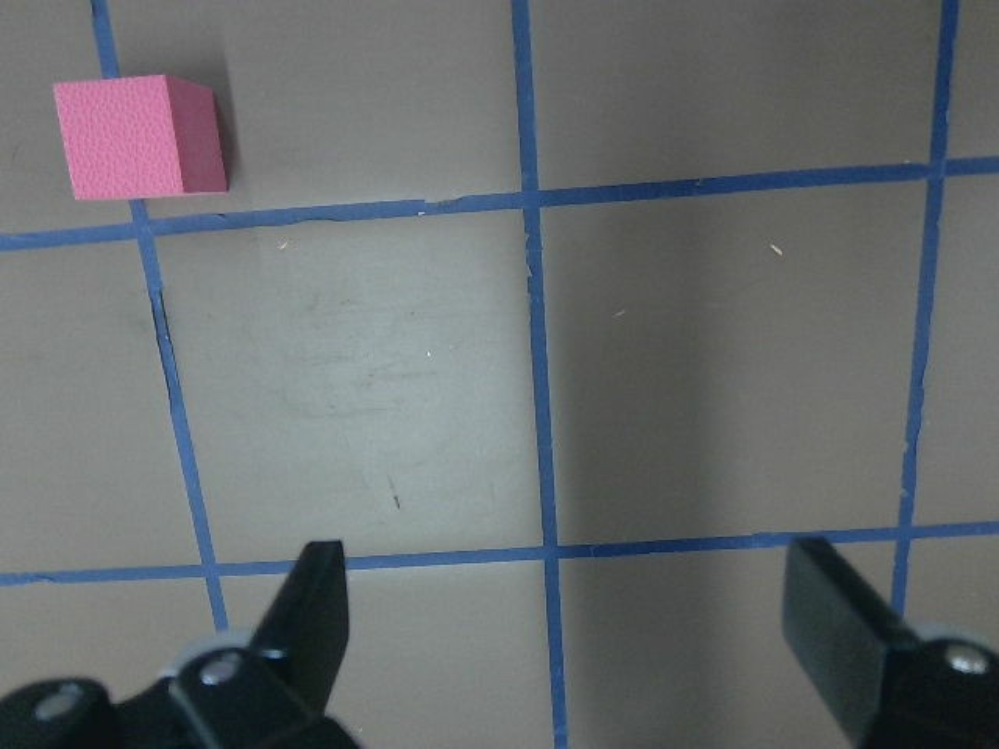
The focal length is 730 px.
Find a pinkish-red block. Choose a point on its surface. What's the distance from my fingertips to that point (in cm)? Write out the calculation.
Where the fingertips would meet: pixel (565, 549), depth ≈ 15.9 cm
Pinkish-red block: pixel (141, 136), depth ≈ 37.1 cm
Forward = object depth - fingertip depth = 37.1 - 15.9 = 21.2 cm
Right of the fingertips ≈ -20.0 cm
Down from the fingertips ≈ -15.9 cm
Total distance = sqrt(forward^2 + right^2 + down^2) = sqrt(21.2^2 + (-20.0)^2 + (-15.9)^2) = 33.2 cm
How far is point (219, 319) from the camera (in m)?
0.46
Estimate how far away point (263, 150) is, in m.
0.43
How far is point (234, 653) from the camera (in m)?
0.10
